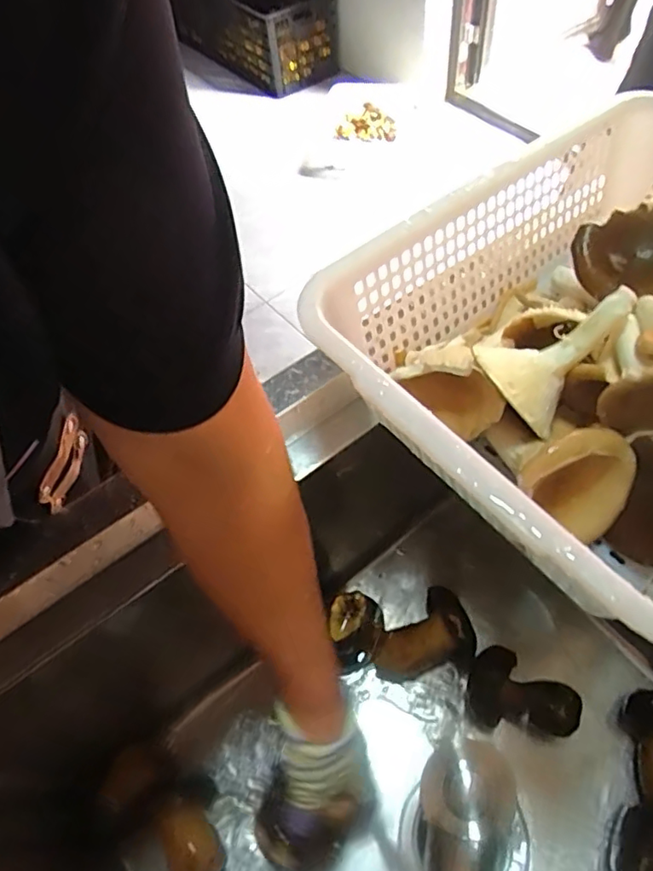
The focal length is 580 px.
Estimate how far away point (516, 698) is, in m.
0.53
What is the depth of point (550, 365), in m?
0.35
